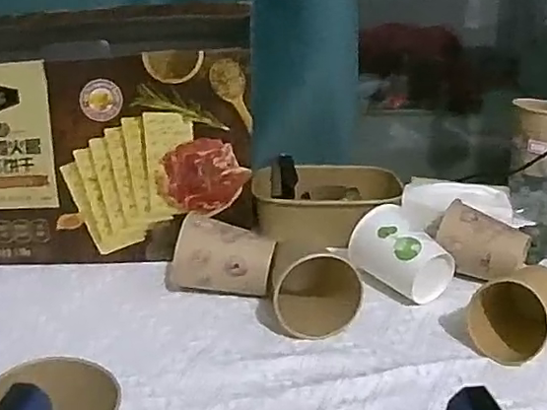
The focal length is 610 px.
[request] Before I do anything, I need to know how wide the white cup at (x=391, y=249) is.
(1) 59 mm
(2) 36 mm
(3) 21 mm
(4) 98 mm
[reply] 1
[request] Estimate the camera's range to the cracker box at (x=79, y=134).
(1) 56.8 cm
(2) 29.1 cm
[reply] 1
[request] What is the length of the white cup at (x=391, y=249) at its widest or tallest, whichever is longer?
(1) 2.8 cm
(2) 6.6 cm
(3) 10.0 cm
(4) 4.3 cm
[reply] 3
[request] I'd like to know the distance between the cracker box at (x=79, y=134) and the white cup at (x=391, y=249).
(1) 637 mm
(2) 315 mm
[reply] 2
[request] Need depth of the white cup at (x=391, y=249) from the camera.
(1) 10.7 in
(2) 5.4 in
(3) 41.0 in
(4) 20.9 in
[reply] 4
